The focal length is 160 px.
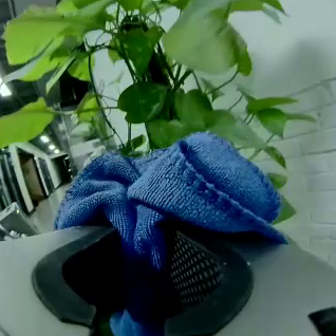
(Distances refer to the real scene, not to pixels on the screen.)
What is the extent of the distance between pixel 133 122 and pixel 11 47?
238 millimetres

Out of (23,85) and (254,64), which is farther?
(23,85)

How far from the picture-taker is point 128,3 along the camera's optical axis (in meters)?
0.20

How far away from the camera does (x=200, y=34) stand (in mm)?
99

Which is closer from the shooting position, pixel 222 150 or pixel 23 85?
pixel 222 150

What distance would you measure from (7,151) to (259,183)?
631.8 centimetres

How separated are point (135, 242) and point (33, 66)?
31.5cm

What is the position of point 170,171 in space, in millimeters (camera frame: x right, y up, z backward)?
(1, -2, -86)

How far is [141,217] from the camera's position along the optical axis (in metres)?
0.09

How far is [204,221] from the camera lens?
0.08m

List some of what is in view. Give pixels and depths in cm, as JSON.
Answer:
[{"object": "blue cloth", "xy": [174, 182], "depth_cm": 8.4}]

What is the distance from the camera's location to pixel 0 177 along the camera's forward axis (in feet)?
10.53

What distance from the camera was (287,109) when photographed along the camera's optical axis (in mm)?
415

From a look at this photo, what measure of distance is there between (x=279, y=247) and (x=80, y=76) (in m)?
0.53

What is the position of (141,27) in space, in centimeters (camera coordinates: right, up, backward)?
(-4.9, 29.9, -26.0)

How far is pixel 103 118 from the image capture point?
15.61 inches

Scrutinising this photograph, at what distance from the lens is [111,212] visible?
8.9 cm
